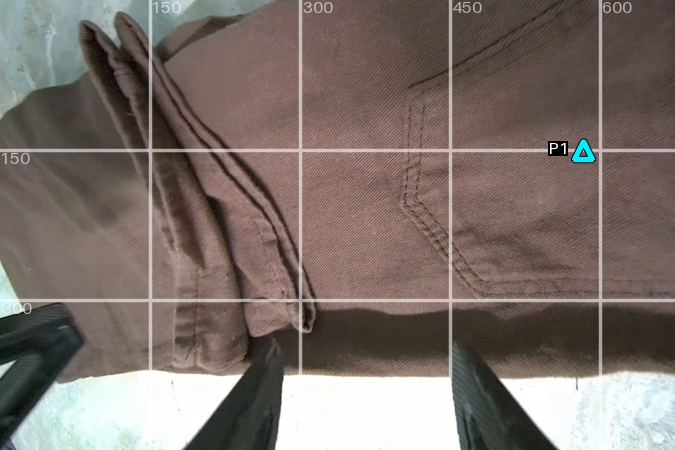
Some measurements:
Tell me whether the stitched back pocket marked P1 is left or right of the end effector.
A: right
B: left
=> A
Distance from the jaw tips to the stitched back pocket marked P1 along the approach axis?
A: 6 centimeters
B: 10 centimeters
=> A
